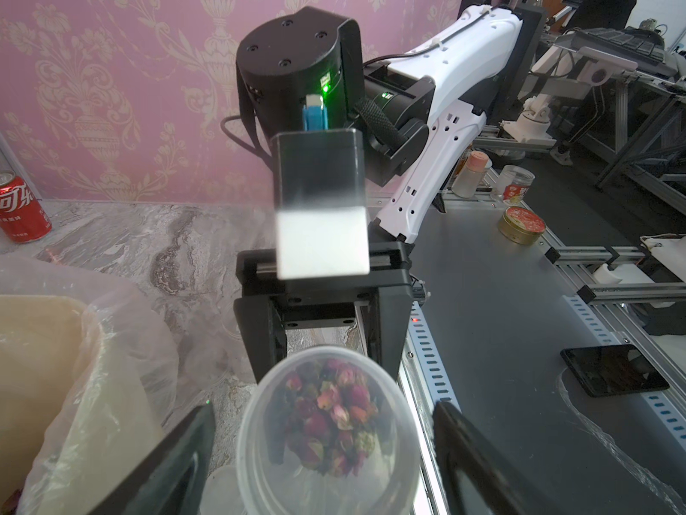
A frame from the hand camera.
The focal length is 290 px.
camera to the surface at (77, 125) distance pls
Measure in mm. About 565 millimetres.
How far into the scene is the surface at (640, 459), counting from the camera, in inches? It's 17.9 inches away.
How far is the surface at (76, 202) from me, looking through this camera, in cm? Around 60.1 centimetres.
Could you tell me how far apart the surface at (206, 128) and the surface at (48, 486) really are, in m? Looks like 0.639 metres.
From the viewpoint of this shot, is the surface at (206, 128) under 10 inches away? no
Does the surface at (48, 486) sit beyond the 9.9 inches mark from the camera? no
